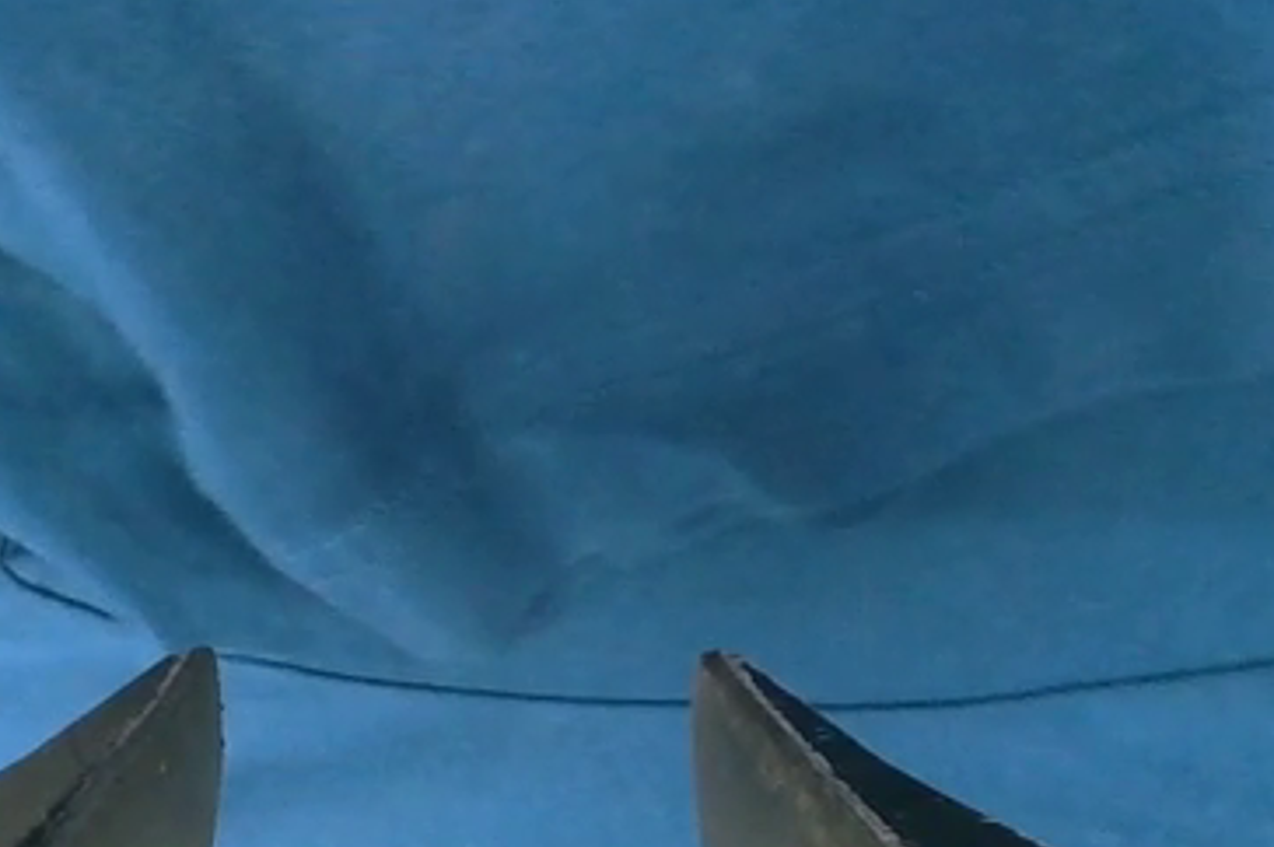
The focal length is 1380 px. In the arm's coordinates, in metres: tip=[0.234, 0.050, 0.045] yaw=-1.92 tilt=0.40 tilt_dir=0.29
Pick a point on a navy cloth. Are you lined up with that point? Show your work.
Navy cloth: at (463, 194)
Going straight down, the gripper lands at: (522, 518)
Offset right in the image: about -0.007 m
Offset up in the image: about 0.043 m
Image right, in the arm's axes = (cos(yaw), sin(yaw)) = (cos(-1.92), sin(-1.92)) = (-0.342, -0.940)
Image up, in the arm's axes = (-sin(yaw), cos(yaw)) = (0.940, -0.342)
Move = offset right * image right + offset up * image up = -0.007 * (-0.342, -0.940) + 0.043 * (0.940, -0.342) = (0.043, -0.008) m
Goal = tip + move = (0.234, 0.050) + (0.043, -0.008) = (0.277, 0.042) m
Length of the move = sqrt(0.043^2 + (-0.008)^2) = 0.044 m
Lined up (within 0.02 m)? 0.044 >= 0.02, so no
